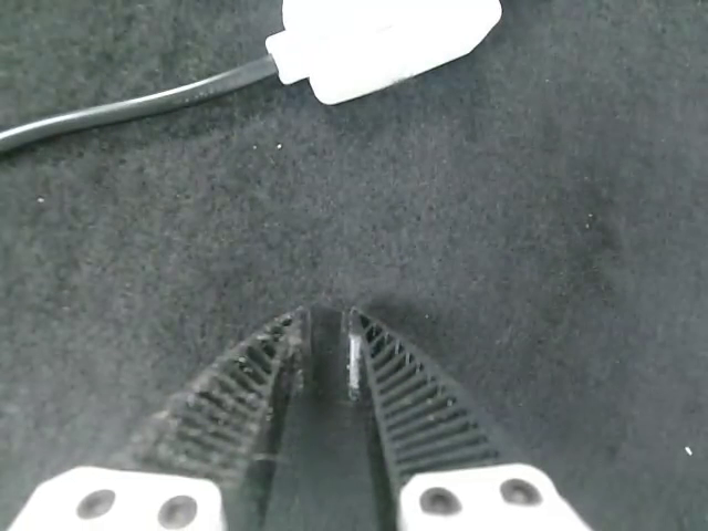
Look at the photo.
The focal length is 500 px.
**Distance of the surface at 95,154 from the lens in millimeters? Number only.**
127

**Given the surface at 523,66 and the surface at 19,349, return the one farther from the camera.**
surface at 523,66

**What is the distance between the camera and the surface at 583,73 in millimeters? Number only.**
153

**Let me know the depth of the surface at 621,441. Measure in millimeters. Number only.**
151

**What's the distance to the surface at 191,152 from the camera position in millimeters? Number only.**
131

**The surface at 480,290 is how far from the camera in millimeters? Number only.**
145

